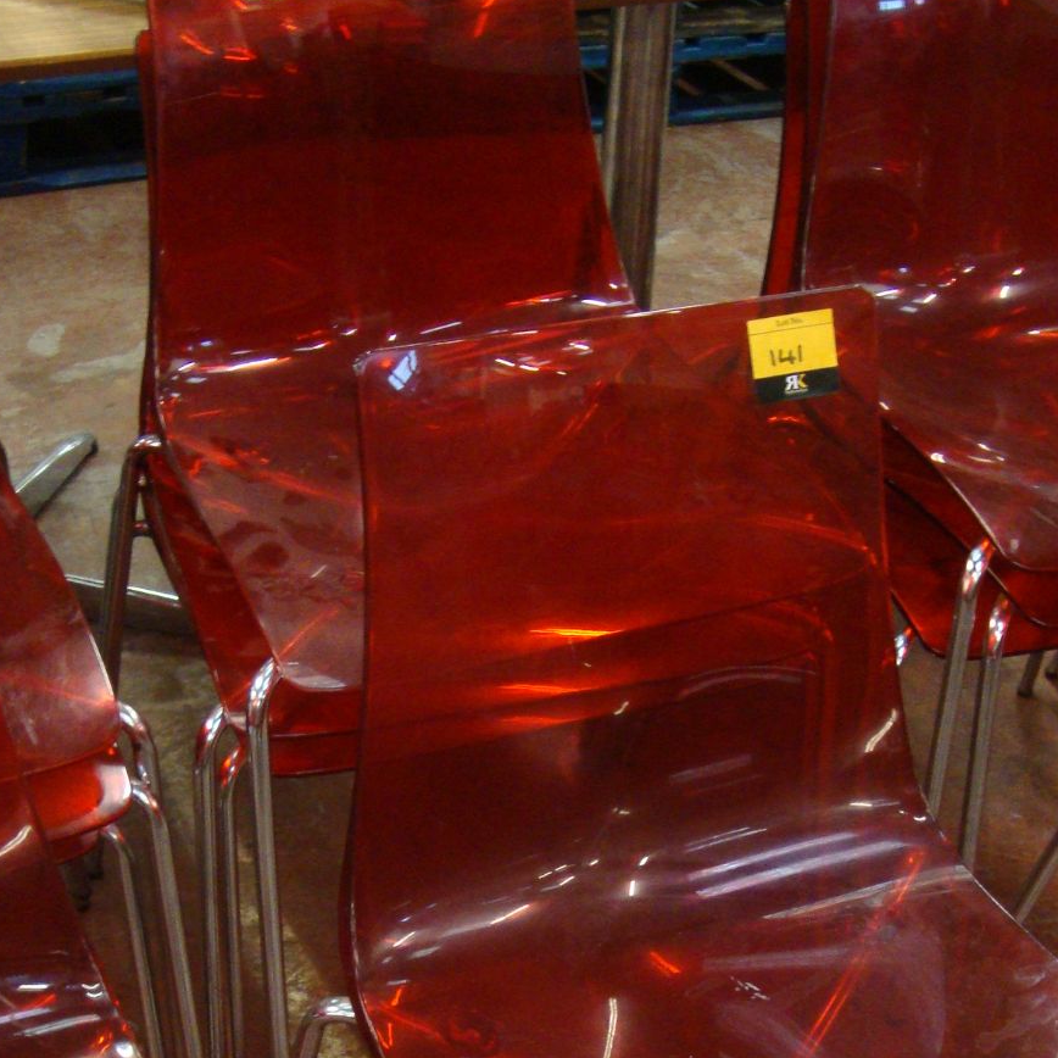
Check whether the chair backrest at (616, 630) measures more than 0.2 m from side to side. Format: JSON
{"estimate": true}
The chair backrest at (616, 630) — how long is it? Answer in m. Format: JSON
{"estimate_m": 0.55}
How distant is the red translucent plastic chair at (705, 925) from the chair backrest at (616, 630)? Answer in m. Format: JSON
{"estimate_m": 0.22}
